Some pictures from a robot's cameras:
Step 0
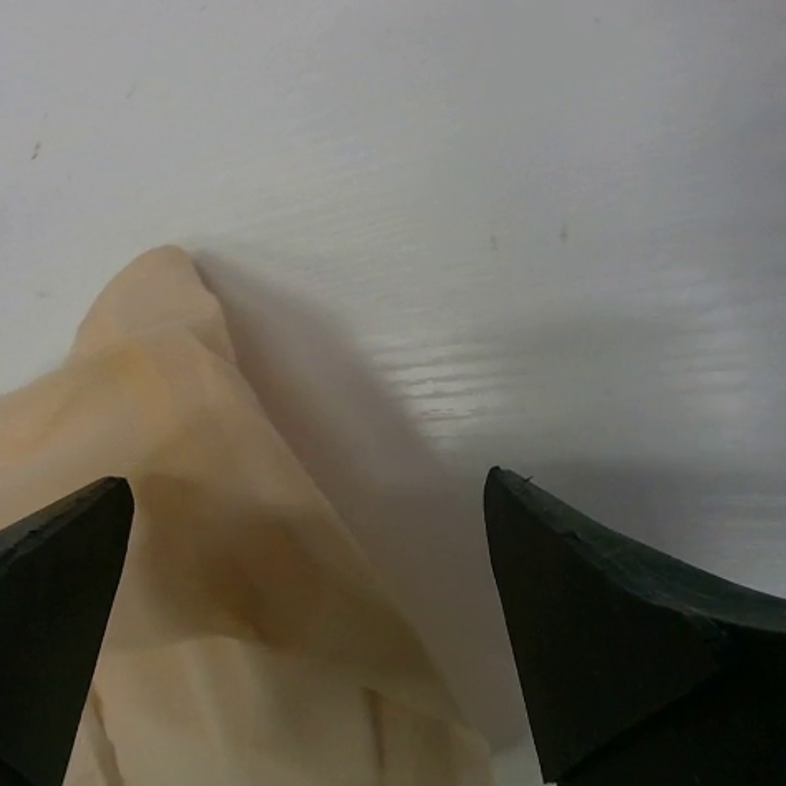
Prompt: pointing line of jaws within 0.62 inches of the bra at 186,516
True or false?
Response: false

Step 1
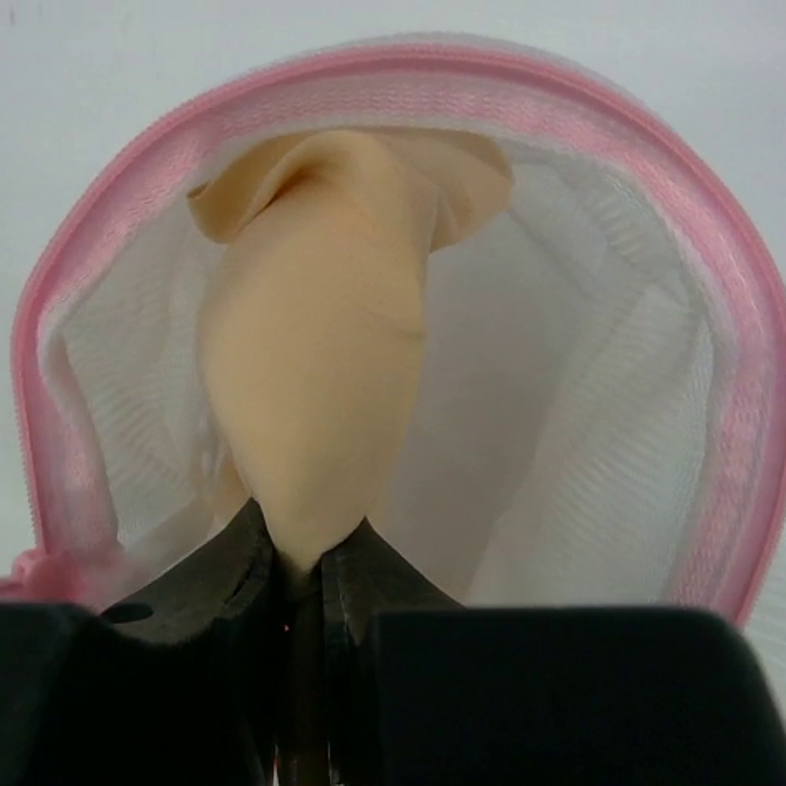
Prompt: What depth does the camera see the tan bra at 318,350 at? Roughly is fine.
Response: about 4 inches

